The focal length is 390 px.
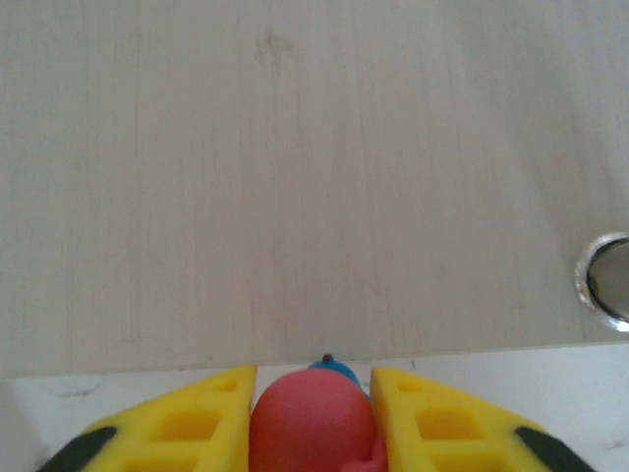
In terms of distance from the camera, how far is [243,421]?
6.8cm

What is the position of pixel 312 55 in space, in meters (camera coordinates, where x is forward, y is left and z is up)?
(0.137, 0.001, 0.065)

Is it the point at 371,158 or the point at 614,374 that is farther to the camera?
the point at 614,374

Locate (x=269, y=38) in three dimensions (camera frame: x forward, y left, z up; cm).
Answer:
(13.8, 1.6, 7.2)

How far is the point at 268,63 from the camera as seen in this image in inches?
5.39

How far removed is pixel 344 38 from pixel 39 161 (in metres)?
0.117

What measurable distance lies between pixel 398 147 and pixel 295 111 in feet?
0.124

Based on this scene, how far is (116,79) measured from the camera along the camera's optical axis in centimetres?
13.9

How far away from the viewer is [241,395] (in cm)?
7.5

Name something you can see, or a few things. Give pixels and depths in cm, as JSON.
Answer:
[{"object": "red toy", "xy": [313, 428], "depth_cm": 7.7}]

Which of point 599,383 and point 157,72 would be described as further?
point 599,383

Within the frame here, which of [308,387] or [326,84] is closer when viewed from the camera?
[308,387]

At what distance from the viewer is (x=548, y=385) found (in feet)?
0.593

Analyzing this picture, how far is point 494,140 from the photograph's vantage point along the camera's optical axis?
13.0 centimetres

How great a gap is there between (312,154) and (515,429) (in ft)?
0.321

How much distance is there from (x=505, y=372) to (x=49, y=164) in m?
0.211

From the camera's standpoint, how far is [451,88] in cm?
13.3

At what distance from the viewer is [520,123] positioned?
13.1 centimetres
